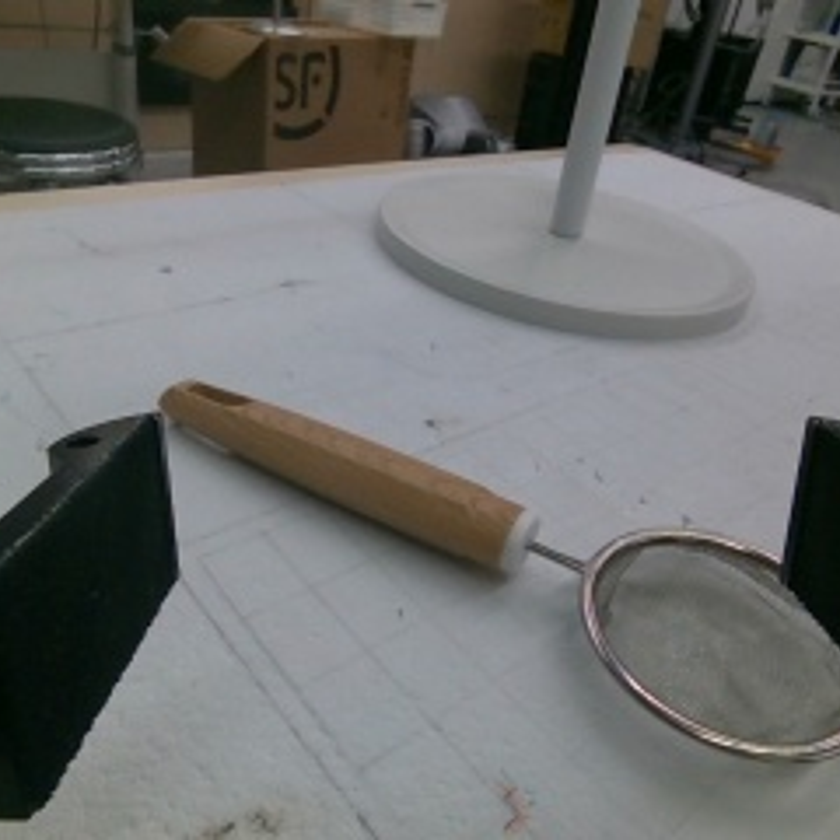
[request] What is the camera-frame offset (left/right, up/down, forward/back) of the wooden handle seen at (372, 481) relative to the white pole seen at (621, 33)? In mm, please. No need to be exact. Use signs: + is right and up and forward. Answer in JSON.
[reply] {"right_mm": -114, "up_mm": -203, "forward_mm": -154}
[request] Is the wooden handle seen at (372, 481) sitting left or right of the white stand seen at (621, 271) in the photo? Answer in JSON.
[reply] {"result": "left"}
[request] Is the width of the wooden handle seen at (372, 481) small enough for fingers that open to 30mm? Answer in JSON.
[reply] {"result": true}
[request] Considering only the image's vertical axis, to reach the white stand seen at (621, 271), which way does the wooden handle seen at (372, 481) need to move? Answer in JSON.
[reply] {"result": "up"}
